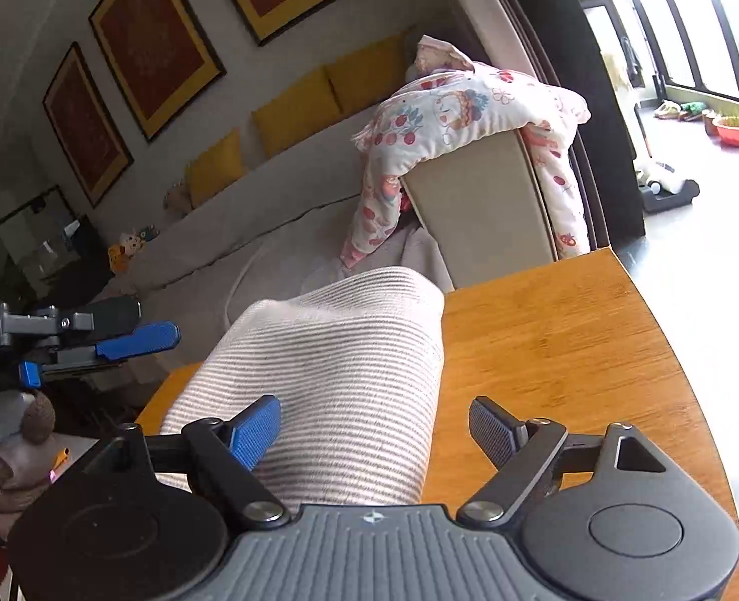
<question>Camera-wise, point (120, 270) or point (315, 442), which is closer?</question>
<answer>Point (315, 442)</answer>
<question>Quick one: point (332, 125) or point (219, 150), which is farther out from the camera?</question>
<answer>Point (219, 150)</answer>
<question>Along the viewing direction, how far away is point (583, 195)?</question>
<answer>~0.86 metres</answer>
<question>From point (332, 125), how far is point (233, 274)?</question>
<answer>~0.70 metres</answer>
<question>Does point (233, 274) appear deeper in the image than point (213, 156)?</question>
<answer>No</answer>
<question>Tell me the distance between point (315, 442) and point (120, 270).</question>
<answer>~2.55 metres</answer>
